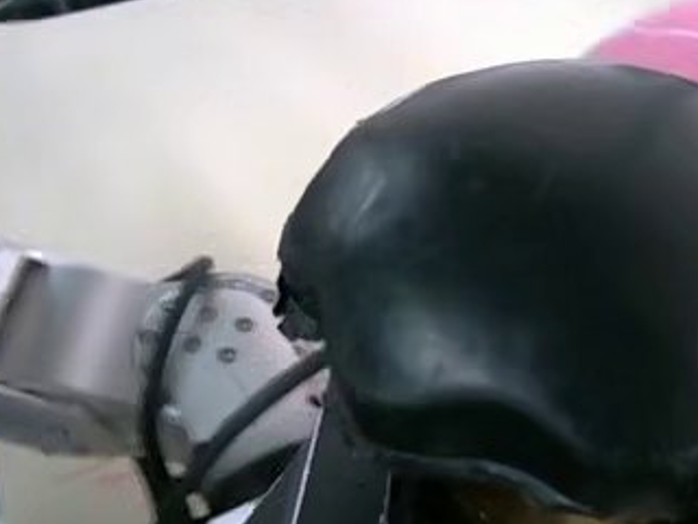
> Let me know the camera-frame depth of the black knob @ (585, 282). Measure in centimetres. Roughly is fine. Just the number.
5
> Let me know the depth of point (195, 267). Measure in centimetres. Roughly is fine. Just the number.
29
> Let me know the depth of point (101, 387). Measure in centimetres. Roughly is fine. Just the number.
28
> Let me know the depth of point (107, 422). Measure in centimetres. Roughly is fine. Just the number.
28
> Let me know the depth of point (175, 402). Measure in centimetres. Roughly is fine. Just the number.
27
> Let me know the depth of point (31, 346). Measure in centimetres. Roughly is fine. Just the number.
28
